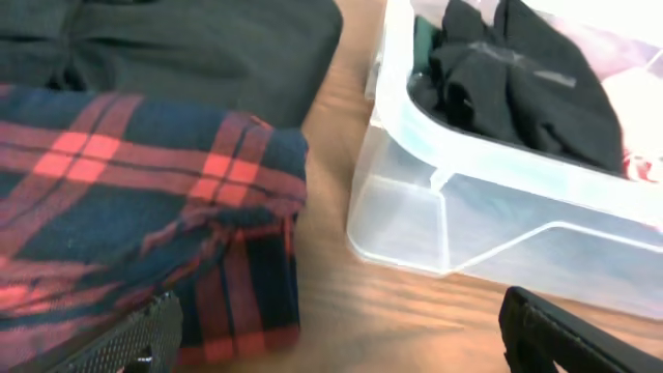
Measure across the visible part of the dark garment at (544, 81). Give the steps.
Real size ≈ 13.2 cm
Endpoints: (434, 47), (608, 101)
Size in pixels = sqrt((608 - 434)^2 + (101 - 47)^2) = 182 px
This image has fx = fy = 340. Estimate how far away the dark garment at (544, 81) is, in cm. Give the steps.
Distance from the camera = focal length * real size / size in pixels = 340 * 13.2 / 182 = 24.7 cm
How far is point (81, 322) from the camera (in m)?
0.145
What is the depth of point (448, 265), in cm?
22.8
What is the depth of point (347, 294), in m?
0.221
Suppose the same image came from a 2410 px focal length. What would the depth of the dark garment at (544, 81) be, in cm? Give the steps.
Distance from the camera = focal length * real size / size in pixels = 2410 * 13.2 / 182 = 174.8 cm
